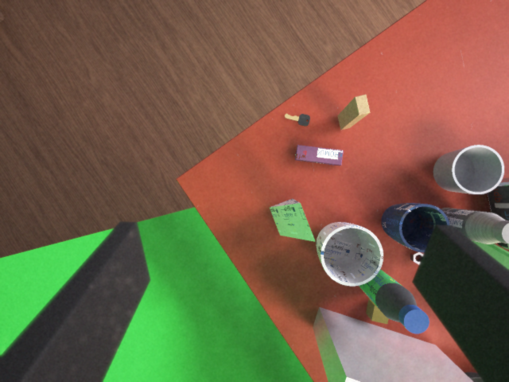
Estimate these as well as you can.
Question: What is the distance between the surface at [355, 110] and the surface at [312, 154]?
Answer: 106 millimetres.

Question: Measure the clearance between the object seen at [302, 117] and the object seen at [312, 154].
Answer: 38 millimetres.

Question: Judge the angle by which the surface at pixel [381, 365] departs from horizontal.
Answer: 90°.

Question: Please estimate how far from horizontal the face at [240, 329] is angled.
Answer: 90°.

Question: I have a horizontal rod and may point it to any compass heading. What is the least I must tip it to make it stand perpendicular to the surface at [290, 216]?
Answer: 19°.

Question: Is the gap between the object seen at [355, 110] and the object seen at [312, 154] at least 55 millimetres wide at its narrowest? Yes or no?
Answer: No.

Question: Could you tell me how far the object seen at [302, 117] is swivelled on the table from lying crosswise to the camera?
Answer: 14°.

